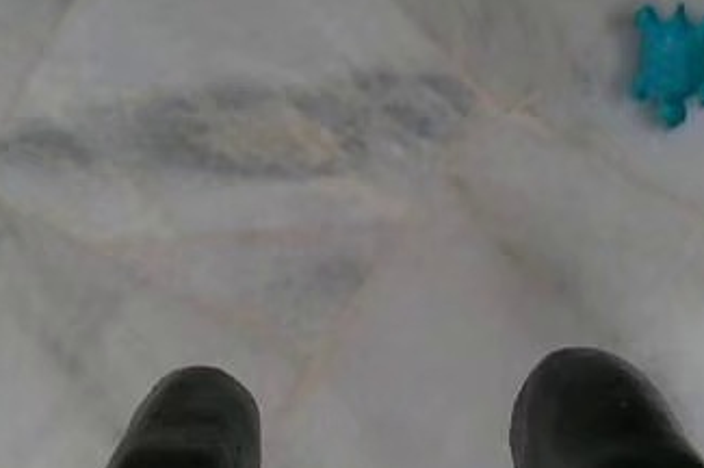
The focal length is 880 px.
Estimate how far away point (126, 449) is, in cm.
8.2
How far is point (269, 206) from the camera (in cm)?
67.3
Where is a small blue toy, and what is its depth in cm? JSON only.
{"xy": [674, 57], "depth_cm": 64.2}
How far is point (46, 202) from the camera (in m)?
0.685
